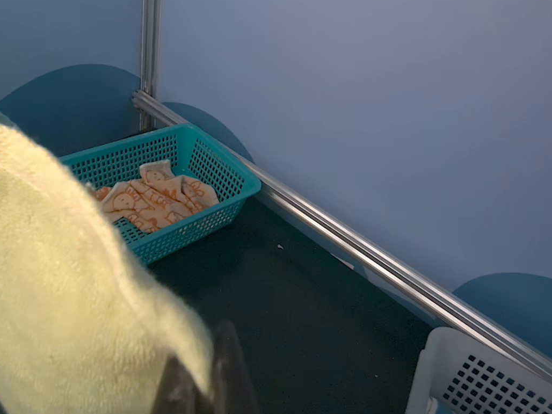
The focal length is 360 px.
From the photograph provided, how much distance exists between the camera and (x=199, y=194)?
76.7 cm

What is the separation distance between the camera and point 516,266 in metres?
0.630

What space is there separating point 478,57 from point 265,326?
472 millimetres

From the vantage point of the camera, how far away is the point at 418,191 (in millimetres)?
656

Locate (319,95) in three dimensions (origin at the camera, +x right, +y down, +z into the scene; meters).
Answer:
(0.075, -0.190, 0.672)

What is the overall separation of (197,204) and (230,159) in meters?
0.111

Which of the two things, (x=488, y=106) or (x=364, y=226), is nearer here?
(x=488, y=106)

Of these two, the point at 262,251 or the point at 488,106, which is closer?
the point at 488,106

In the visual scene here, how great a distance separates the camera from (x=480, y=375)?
0.591 metres

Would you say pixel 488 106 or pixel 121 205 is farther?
pixel 121 205

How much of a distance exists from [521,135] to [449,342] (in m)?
0.272

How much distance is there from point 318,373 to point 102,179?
19.69 inches

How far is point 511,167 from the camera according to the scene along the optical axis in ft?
1.888

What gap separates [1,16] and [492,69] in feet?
2.619

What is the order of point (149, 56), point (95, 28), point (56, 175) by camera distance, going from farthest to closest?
point (149, 56) > point (95, 28) > point (56, 175)

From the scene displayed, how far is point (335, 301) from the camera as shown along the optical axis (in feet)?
2.321

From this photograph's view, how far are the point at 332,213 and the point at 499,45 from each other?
0.362m

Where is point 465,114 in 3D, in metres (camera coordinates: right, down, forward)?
(0.254, -0.127, 0.573)

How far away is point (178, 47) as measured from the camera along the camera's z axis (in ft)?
2.653

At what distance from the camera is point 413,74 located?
1.908ft

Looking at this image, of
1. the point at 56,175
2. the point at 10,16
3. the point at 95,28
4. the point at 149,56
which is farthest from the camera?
the point at 149,56

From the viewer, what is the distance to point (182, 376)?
3.13 inches

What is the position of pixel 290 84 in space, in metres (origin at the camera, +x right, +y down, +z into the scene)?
(0.025, -0.220, 0.693)
